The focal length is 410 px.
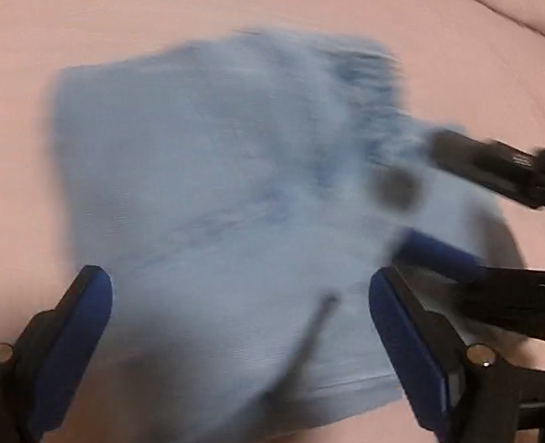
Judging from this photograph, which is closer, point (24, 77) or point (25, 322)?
point (25, 322)

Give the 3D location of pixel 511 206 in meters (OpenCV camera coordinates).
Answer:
(0.207, -0.007, 0.309)

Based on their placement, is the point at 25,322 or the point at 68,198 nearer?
the point at 25,322

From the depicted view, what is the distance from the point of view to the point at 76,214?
16.3cm

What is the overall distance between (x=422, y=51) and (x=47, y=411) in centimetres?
43.9

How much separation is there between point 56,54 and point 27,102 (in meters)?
0.042

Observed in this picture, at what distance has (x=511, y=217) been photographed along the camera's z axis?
0.982ft

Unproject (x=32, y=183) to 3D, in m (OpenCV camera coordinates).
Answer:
(-0.110, -0.015, 0.165)

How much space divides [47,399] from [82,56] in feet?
0.683

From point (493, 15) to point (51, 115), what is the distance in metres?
0.757

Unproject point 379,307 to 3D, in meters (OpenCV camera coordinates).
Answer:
(0.031, 0.025, 0.113)

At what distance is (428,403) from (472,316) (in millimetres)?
154

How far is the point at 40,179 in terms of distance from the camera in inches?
6.59

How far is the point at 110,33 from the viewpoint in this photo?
22.9cm

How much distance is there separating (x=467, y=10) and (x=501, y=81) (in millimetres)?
192

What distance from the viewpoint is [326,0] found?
1.181 ft

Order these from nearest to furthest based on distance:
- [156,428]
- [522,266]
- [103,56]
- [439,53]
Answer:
1. [156,428]
2. [103,56]
3. [522,266]
4. [439,53]

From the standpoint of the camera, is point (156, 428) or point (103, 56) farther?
point (103, 56)

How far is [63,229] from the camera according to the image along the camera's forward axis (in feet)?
0.532

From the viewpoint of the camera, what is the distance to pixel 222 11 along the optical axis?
0.933 feet

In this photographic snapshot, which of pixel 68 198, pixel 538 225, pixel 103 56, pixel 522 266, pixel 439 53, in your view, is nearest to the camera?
pixel 68 198

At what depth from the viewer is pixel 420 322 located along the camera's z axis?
0.091 metres

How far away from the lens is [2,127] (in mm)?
170
